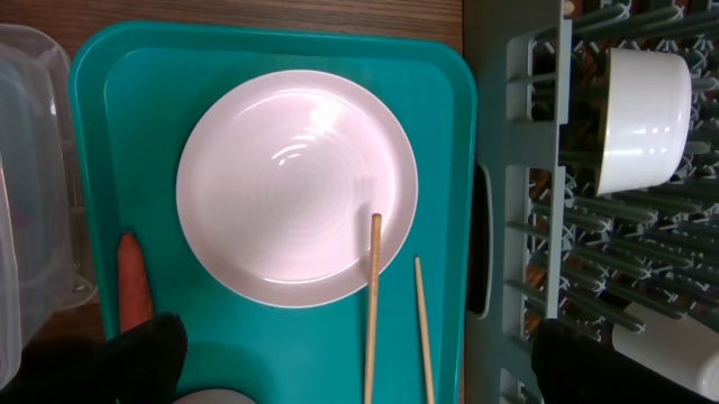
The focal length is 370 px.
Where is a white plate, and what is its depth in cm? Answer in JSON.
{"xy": [298, 158], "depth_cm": 29.5}
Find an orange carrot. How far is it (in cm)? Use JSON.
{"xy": [136, 299], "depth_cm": 26.5}
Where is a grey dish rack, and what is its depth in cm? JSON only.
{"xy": [590, 253], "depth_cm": 37.6}
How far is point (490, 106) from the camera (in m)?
0.31
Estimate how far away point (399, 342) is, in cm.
36.0
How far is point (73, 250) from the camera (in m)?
0.26
